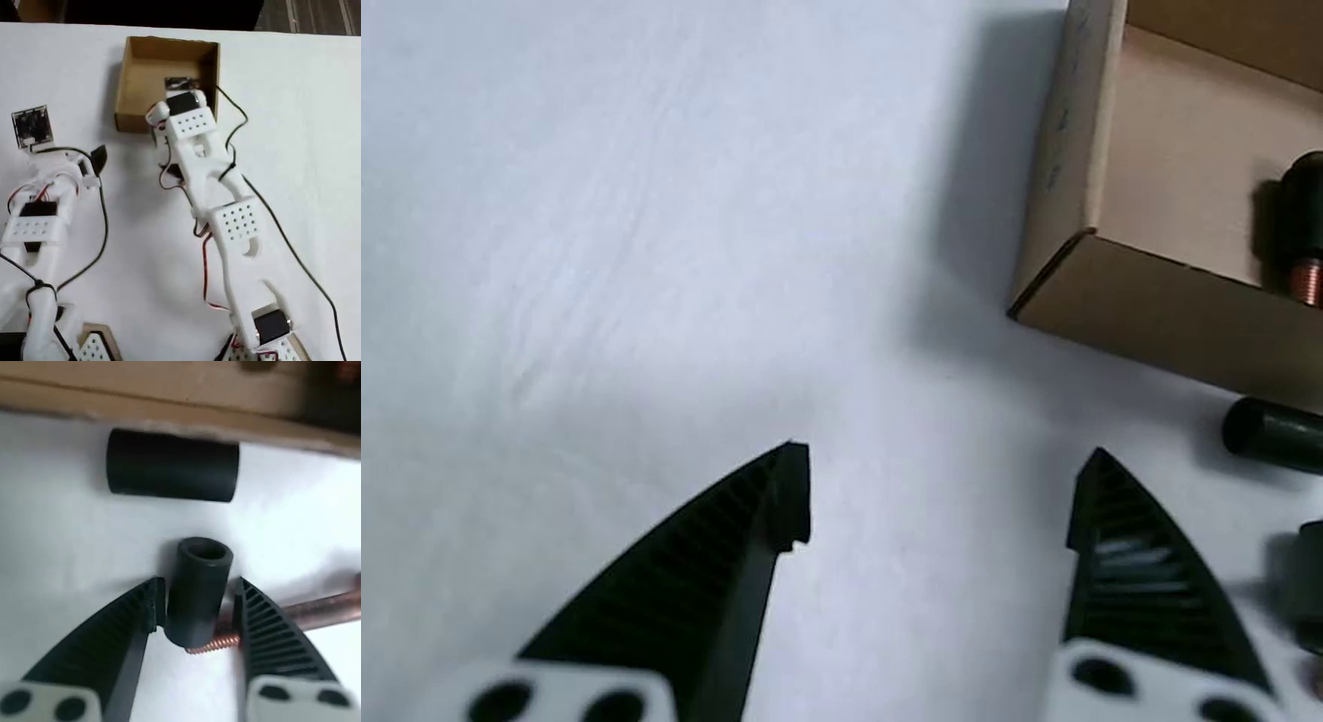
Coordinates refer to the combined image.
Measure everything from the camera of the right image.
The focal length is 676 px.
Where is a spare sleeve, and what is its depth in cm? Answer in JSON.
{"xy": [1269, 433], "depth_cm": 20.3}
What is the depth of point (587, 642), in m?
0.08
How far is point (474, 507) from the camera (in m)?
0.17
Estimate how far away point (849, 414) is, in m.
0.20
